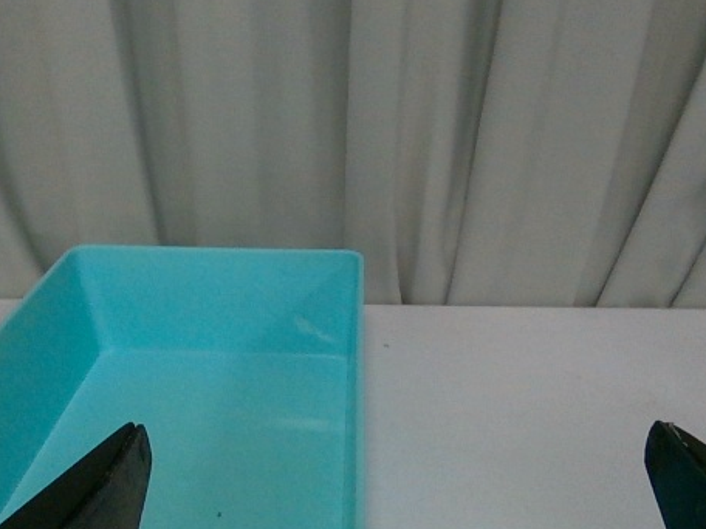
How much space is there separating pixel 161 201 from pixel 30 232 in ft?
0.447

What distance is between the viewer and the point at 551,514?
1.331ft

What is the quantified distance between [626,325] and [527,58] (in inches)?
11.21

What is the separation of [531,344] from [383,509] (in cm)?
24.7

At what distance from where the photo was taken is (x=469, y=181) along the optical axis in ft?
1.847

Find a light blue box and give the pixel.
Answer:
[358, 381]

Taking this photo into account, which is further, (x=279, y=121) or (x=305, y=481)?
(x=279, y=121)

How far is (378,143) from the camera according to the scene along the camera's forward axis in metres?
0.528

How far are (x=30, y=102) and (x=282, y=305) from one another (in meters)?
0.272

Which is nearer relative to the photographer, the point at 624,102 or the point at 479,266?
the point at 624,102

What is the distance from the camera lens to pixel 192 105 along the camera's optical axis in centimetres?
51.4

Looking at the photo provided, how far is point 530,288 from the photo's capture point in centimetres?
62.4

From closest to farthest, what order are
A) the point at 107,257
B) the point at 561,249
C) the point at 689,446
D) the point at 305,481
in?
1. the point at 689,446
2. the point at 305,481
3. the point at 107,257
4. the point at 561,249

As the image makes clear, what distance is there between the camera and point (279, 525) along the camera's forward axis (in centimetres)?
38.4

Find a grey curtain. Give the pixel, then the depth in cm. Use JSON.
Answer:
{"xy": [457, 104], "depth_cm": 53.0}

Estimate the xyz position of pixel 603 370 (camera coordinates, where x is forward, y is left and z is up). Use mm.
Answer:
(548, -221, -94)

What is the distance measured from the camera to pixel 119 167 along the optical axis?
0.533 meters

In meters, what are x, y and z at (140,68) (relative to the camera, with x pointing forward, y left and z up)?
(0.506, 0.174, 0.160)

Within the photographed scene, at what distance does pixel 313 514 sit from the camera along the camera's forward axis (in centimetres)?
39.2
